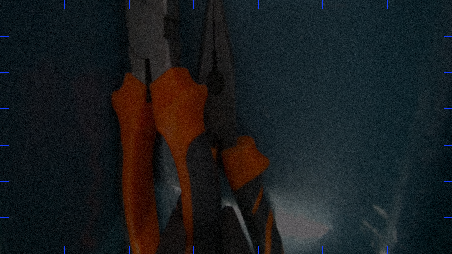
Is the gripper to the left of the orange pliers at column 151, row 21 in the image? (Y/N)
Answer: N.
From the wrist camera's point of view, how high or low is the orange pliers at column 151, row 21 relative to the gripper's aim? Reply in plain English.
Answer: In the gripper's own frame, the orange pliers at column 151, row 21's up/down displacement from the approach line is 8.0 centimetres up.
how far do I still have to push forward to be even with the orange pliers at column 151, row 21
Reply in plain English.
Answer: Projected onto the approach axis, the distance from the fingertips to the orange pliers at column 151, row 21 comes to 2.4 centimetres.
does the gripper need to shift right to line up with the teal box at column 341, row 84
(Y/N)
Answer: Y.
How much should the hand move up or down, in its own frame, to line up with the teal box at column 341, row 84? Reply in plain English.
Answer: To line the gripper up with the teal box at column 341, row 84 in its own frame, it must move 5.4 centimetres up.
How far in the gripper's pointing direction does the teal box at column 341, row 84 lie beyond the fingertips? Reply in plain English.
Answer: The remaining forward travel before the fingers are even with the teal box at column 341, row 84 is 2.5 centimetres.
